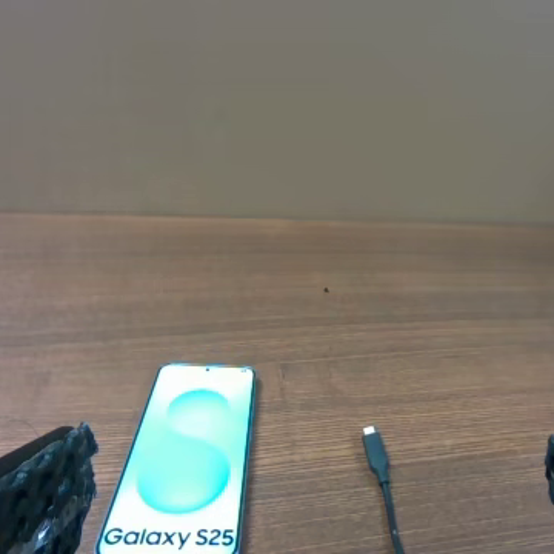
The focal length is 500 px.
### For this image, determine the depth of the phone @ (177, 505). I need it in inches. Tell me briefly.
10.4 inches or so.

### Tell me whether the phone @ (177, 505) is left or right of the end effector. Tell me briefly.
Left!

### How far is the phone @ (177, 505) displaced vertically from the end effector's aim, in the end effector frame? I need it in inches. Tell me briefly.
Should be 6.0 inches down.

